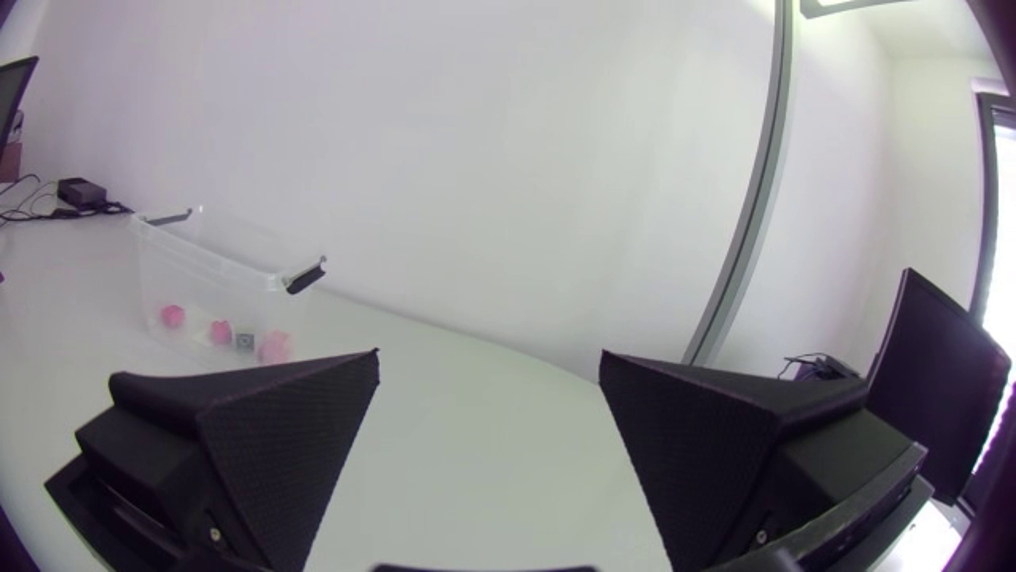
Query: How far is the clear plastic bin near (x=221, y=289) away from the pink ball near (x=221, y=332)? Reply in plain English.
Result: They're about 7.9 cm apart.
